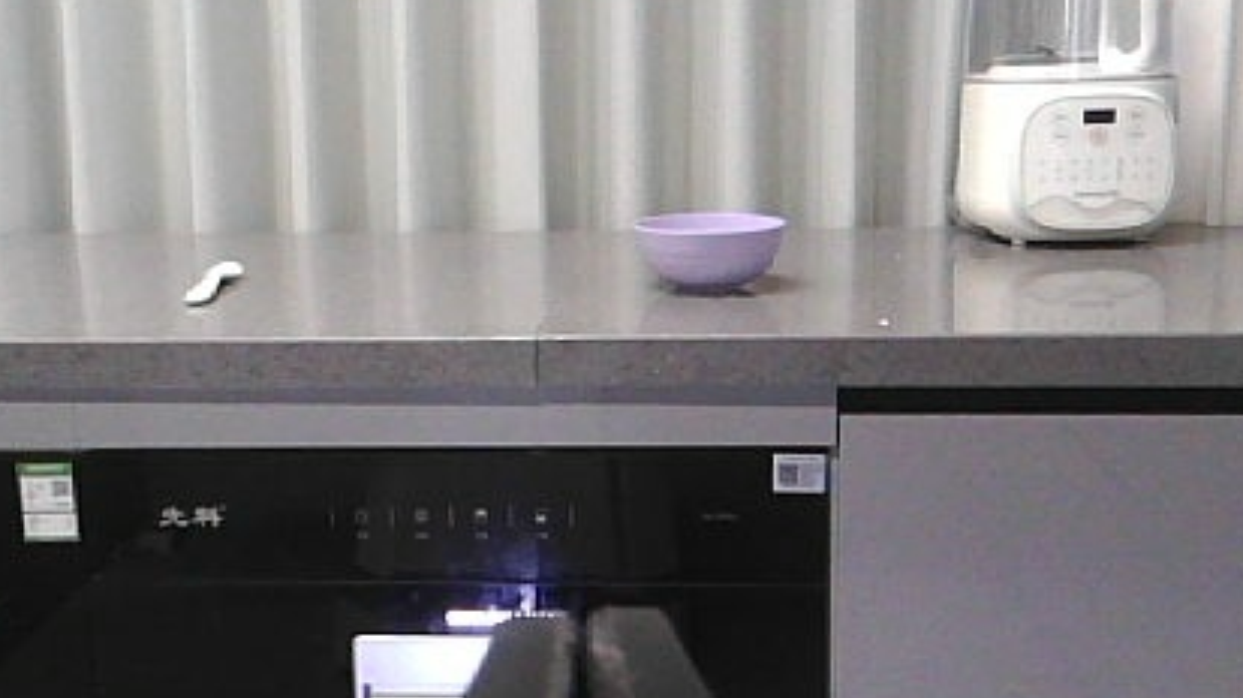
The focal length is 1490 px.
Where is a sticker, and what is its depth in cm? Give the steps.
Pixel: (49, 497)
Edges: (48, 461), (48, 543)
Apparent span = 543 - 461 = 82 px
Physical span ≈ 6.6 cm
Depth = focal length * physical span / apparent span = 1490 * 6.6 / 82 = 119.9 cm
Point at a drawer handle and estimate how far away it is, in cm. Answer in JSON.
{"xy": [416, 675], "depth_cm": 119.1}
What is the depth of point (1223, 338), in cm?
107.8
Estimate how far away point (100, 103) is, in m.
1.78
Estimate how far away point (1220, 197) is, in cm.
166.6
